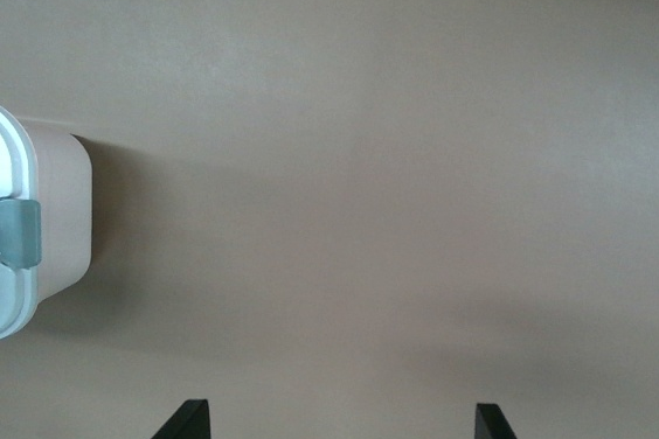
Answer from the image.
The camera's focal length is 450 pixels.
How far the fingers are from the white lid?
Answer:
About 424 millimetres
